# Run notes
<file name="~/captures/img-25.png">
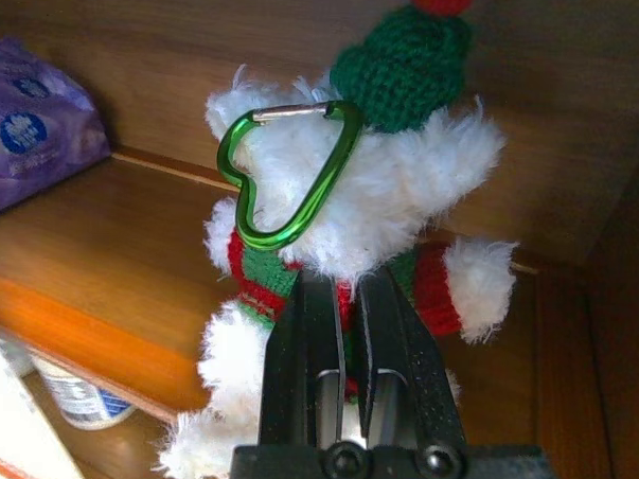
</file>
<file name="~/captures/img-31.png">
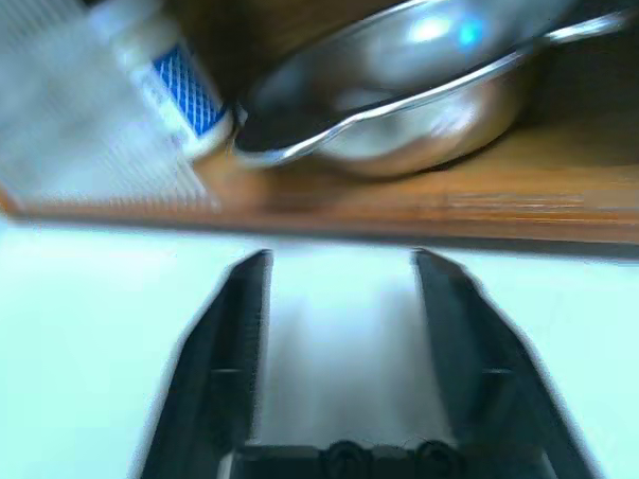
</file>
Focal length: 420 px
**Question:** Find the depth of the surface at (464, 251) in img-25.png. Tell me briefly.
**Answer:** Roughly 11 cm.

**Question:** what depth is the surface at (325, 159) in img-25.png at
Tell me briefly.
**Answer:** 9 cm from the camera.

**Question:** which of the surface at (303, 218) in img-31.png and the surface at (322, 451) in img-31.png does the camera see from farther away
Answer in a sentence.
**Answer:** I think the surface at (303, 218) in img-31.png.

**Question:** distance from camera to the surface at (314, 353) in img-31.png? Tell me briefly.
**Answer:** Looks like 14 cm.

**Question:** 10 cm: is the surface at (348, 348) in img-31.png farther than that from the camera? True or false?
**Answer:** True

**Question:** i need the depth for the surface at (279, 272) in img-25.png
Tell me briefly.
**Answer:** About 10 cm.

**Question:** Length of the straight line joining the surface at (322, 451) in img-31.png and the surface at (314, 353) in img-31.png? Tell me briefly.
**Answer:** Around 7 cm.

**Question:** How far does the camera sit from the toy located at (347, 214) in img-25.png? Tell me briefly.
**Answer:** Around 10 cm.

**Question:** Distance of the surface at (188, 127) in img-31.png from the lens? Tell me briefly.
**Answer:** 25 cm from the camera.

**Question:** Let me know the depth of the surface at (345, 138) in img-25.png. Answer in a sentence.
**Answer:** It's about 9 cm away.

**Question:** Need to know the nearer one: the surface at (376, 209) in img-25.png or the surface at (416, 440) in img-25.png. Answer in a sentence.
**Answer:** The surface at (416, 440) in img-25.png is closest.

